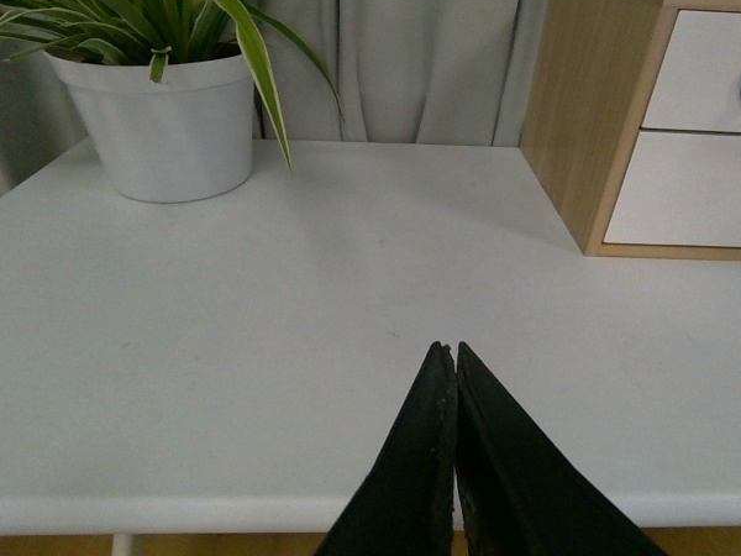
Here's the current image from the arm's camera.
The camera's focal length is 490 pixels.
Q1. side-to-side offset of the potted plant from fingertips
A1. Left: 20.7 centimetres

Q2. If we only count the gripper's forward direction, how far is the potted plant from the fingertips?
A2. 35.5 centimetres

